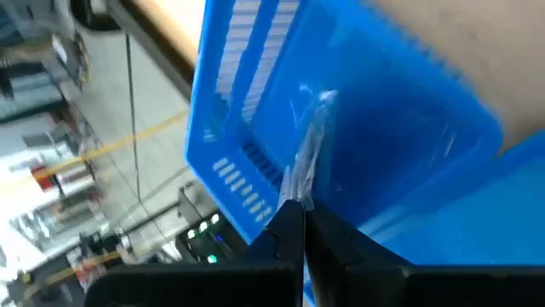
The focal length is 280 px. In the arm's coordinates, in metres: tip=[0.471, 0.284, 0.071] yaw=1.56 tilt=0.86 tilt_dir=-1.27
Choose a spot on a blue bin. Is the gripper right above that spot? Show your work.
Blue bin: at (400, 128)
Spot straight below the gripper: (380, 149)
Offset right in the image ≈ 0.007 m
Offset up in the image ≈ 0.015 m
Image right, in the arm's axes = (cos(yaw), sin(yaw)) = (cos(1.56), sin(1.56)) = (0.011, 1.000)
Image up, in the arm's axes = (-sin(yaw), cos(yaw)) = (-1.000, 0.011)
Move = offset right × image right + offset up × image up = 0.007 × (0.011, 1.000) + 0.015 × (-1.000, 0.011) = (-0.015, 0.007) m
Goal = tip + move = (0.471, 0.284) + (-0.015, 0.007) = (0.456, 0.291) m
Distance to move = √((-0.015)² + 0.007²) = 0.017 m
Lined up (within 0.02 m)? 0.017 < 0.02, so yes
